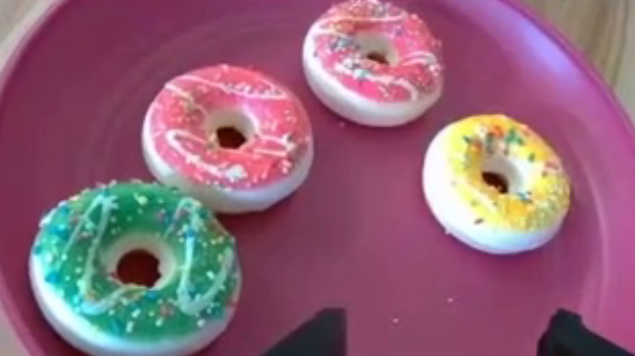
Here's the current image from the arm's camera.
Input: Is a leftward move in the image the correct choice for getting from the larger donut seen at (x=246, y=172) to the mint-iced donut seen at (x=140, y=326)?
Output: Yes
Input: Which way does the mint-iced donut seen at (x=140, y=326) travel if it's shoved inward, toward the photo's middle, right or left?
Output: Right
